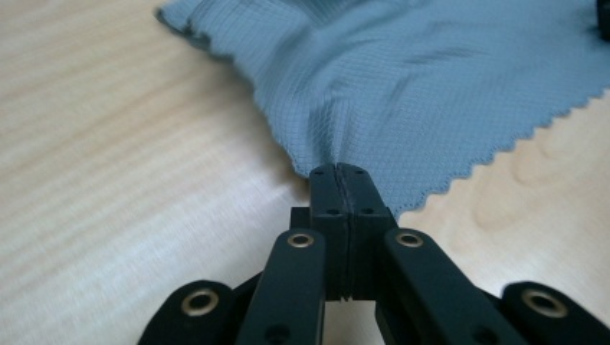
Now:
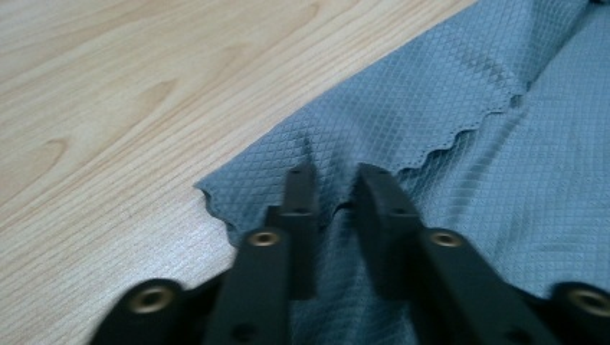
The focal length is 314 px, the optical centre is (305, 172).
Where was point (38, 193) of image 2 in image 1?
[23, 23]
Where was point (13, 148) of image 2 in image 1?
out of view
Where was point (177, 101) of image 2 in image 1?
out of view
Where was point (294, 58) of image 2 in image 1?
out of view
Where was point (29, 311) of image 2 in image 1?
[17, 84]
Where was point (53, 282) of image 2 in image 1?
[37, 70]
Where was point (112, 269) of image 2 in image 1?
[86, 65]
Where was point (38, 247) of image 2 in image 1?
[24, 52]
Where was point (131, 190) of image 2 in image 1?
[102, 25]
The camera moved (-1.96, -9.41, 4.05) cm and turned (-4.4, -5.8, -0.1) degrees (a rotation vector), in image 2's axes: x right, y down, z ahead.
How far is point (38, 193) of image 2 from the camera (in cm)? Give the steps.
Match in image 1: (23, 23)
Lens distortion: small
Without the rotation = (23, 23) rotated by (4.4, 5.8, 0.1) degrees = (67, 6)
Parallax in y = 6 - 193 = -187 px
Pixels from centre = 6 - 172 = -166 px
Depth = (focal length × move down - pixels from centre × move ahead) / parallax = (314 × (-9.41) - (-166) × 4.05) / (-187) = (-2954.74 - (-672.3)) / (-187) = -2282.44 / (-187) = 12.2 cm
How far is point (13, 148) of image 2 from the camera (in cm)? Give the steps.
Match in image 1: out of view, so can't triangulate
Depth ≈ 12.9 cm
